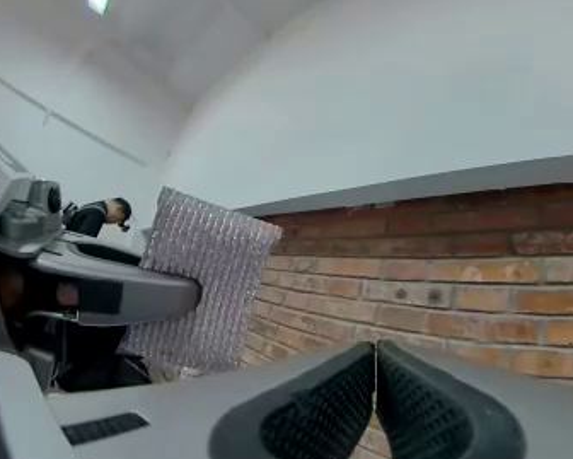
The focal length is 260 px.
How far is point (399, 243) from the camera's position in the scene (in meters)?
0.599

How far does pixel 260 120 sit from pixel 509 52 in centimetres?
107.8

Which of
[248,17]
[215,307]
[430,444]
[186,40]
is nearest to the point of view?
[430,444]

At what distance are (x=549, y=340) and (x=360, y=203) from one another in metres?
0.548

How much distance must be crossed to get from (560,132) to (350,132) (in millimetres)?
520

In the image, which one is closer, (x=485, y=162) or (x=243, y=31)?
(x=485, y=162)

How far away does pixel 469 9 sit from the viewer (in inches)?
19.11

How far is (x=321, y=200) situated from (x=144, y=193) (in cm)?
278.2

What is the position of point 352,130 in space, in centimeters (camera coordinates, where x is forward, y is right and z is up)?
(67.4, 17.3, 27.9)

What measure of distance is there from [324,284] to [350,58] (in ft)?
2.718

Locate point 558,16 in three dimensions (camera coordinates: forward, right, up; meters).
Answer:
(0.263, 0.606, 0.533)

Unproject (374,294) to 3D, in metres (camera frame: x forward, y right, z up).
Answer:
(0.609, 0.212, -0.166)

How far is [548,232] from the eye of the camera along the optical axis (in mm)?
328

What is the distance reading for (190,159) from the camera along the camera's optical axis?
80.52 inches

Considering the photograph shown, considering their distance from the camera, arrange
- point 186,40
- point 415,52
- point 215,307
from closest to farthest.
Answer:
point 215,307, point 415,52, point 186,40

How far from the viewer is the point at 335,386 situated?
0.080 metres

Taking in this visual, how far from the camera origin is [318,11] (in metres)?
1.459

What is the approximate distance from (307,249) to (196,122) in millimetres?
2270

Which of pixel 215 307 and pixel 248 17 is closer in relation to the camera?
pixel 215 307

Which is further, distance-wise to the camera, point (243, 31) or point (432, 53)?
point (243, 31)

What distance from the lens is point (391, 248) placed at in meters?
0.614

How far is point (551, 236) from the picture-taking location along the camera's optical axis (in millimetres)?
321

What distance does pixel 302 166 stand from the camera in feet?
2.598
